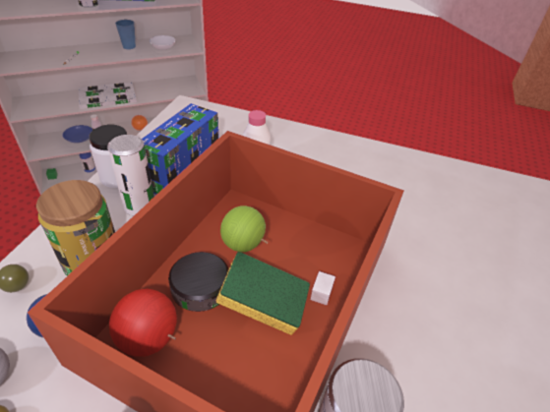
What is the depth value of pixel (x=369, y=361)? I need it in inches. Around 16.7 in
From where this photo was taken, how far away is the can located at (x=131, y=172)? I need it in inches. Around 25.3 in
distance from the can located at (x=131, y=172) to pixel (x=181, y=339)? I need it in inches. Around 10.4 in
Verify: pixel (x=38, y=134) has smaller depth from the camera than pixel (x=198, y=117). No
For this image, determine the depth of pixel (x=181, y=339). I need it in inches. Around 21.5 in
